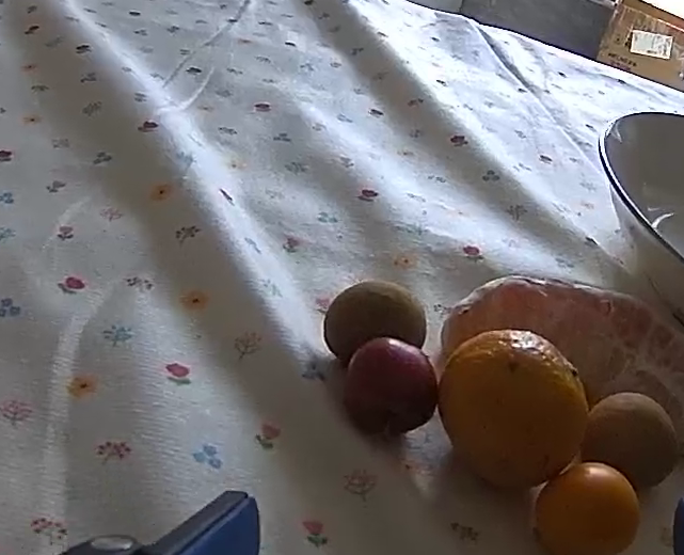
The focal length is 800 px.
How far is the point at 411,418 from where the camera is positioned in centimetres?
19.8

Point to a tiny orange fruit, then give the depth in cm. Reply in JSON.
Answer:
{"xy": [587, 513], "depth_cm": 17.5}

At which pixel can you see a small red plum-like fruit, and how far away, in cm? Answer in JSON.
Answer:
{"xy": [390, 385], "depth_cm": 19.7}

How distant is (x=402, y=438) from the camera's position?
0.203m

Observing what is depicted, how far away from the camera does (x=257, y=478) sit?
18.5 cm

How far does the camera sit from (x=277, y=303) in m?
0.231

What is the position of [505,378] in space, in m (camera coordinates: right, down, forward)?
(0.039, 0.024, 0.187)

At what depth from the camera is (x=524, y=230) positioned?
304 mm

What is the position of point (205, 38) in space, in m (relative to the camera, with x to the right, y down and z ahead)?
(-0.074, -0.125, 0.403)

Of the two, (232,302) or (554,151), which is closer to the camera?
(232,302)

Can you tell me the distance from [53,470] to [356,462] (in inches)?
2.94

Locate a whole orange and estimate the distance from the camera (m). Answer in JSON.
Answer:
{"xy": [512, 405], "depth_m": 0.185}

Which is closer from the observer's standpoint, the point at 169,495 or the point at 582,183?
the point at 169,495

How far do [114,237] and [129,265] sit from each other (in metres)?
0.014

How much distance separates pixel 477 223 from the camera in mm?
301

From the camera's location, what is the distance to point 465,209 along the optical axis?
12.17 inches

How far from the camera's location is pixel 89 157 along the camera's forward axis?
0.279 metres

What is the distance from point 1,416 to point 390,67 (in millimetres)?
286

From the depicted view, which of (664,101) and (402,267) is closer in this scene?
(402,267)

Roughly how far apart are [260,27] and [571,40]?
249.2 centimetres
